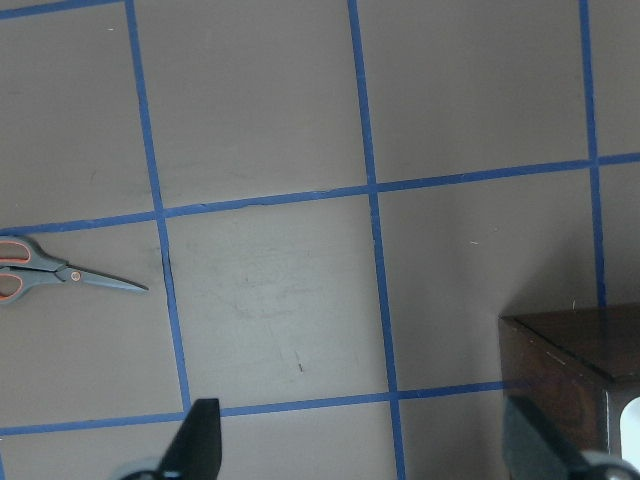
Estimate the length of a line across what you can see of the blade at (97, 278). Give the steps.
Actual span ≈ 10.0 cm
Edges: (56, 272), (142, 285)
Span in pixels = √((142 - 56)² + (285 - 272)²) = 87 px
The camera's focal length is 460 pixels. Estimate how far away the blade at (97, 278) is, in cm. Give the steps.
Depth = focal length · actual span / span in pixels = 460 · 10.0 / 87 = 52.9 cm
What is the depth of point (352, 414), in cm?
53.8
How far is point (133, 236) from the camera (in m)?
0.530
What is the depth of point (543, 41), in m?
0.495
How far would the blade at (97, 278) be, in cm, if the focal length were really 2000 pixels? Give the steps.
Depth = focal length · actual span / span in pixels = 2000 · 10.0 / 87 = 229.9 cm
